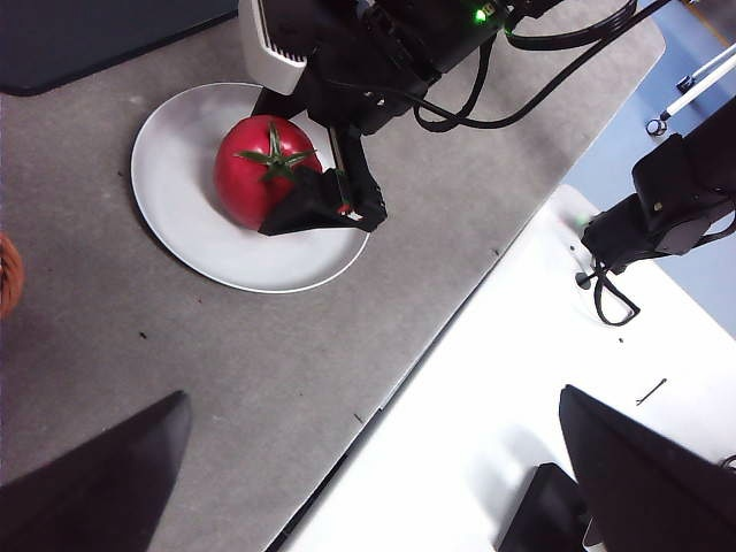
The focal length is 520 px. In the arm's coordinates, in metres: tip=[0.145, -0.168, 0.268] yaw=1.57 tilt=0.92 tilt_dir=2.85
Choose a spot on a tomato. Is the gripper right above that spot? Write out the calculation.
Tomato: pixel (259, 155)
Going straight down, the gripper lands at: (237, 508)
Offset right in the picture ≈ -0.023 m (as if seen from straight overhead; perspective puts the point's pixel right of the landing spot)
Offset up in the picture ≈ 0.209 m
Picture right, in the arm's axes = (cos(yaw), sin(yaw)) = (cos(1.57), sin(1.57)) = (0.001, 1.000)
Picture up, in the arm's axes = (-sin(yaw), cos(yaw)) = (-1.000, 0.001)
Move = offset right × picture right + offset up × picture up = -0.023 × (0.001, 1.000) + 0.209 × (-1.000, 0.001) = (-0.209, -0.023) m
Goal = tip + move = (0.145, -0.168) + (-0.209, -0.023) = (-0.064, -0.191) m
Distance to move = √((-0.209)² + (-0.023)²) = 0.210 m
Lined up (within 0.02 m)? 0.210 ≥ 0.02, so no
